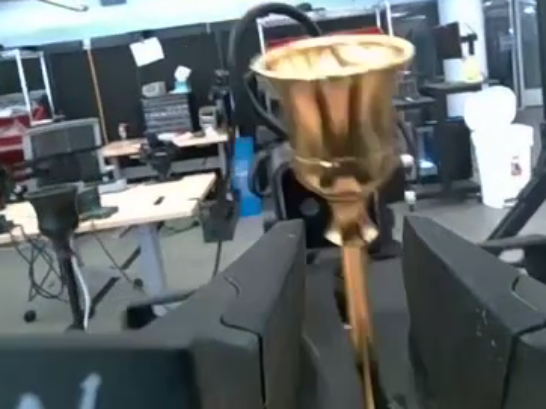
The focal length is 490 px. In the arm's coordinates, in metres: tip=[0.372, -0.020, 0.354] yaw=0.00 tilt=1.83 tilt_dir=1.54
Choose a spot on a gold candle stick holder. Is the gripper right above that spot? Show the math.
Gold candle stick holder: pixel (329, 73)
Spot straight below the gripper: (356, 239)
Gap right in the image ≈ -0.002 m
Gap up in the image ≈ -0.002 m
Image right, in the arm's axes = (cos(yaw), sin(yaw)) = (cos(0.00), sin(0.00)) = (1.000, 0.000)
Image up, in the arm's axes = (-sin(yaw), cos(yaw)) = (0.000, 1.000)
Move = gap right · image right + gap up · image up = -0.002 · (1.000, 0.000) + (-0.002) · (0.000, 1.000) = (-0.002, -0.002) m
New position = tip + move = (0.372, -0.020) + (-0.002, -0.002) = (0.370, -0.022) m
Length of the move = √((-0.002)² + (-0.002)²) = 0.003 m
Lined up (within 0.02 m)? 0.003 < 0.02, so yes
